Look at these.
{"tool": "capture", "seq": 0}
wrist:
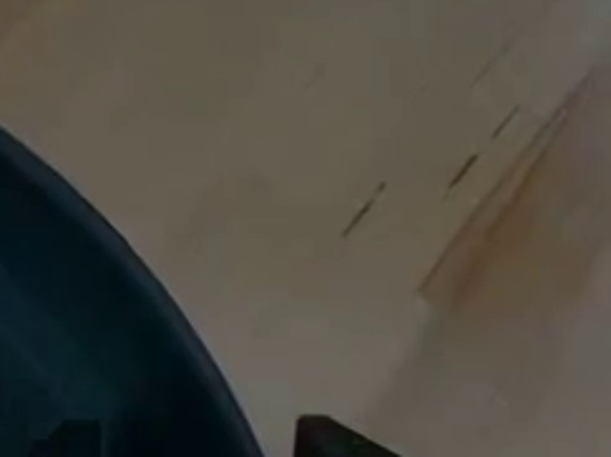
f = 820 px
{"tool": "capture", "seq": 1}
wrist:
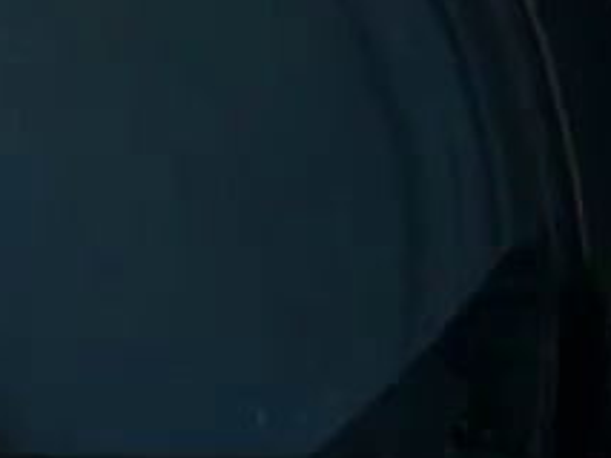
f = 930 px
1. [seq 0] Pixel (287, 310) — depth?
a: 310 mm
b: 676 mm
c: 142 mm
c
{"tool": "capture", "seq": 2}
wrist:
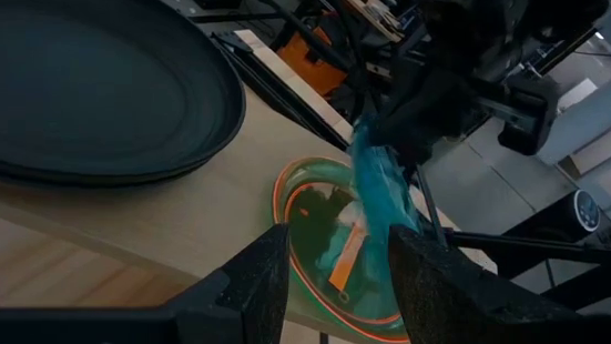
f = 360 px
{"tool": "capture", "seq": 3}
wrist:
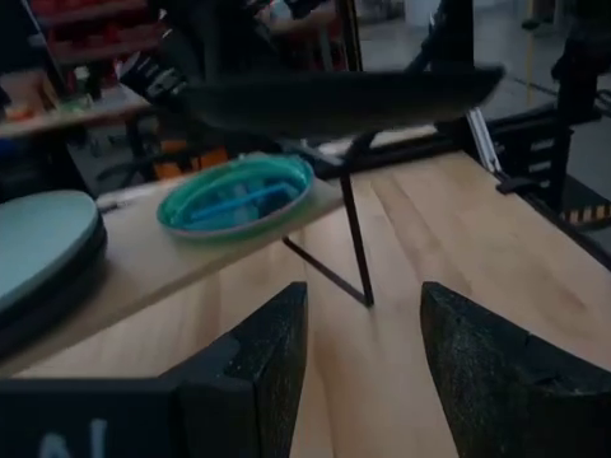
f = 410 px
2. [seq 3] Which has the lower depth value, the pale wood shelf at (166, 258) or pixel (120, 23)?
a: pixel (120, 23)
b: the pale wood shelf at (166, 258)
b
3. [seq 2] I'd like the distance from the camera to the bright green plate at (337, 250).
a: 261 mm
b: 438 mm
a
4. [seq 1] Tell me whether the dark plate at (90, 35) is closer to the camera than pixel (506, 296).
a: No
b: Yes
a
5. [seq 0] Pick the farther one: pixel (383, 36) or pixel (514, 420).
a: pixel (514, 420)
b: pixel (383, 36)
b
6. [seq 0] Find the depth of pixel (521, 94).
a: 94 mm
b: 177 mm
b
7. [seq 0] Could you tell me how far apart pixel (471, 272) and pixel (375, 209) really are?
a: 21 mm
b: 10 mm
a
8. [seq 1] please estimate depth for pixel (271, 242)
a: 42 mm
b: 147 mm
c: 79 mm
b
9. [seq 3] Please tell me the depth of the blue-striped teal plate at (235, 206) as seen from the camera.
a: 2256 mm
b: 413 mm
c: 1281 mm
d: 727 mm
b
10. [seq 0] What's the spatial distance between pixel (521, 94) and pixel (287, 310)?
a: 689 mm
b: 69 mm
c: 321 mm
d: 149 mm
b
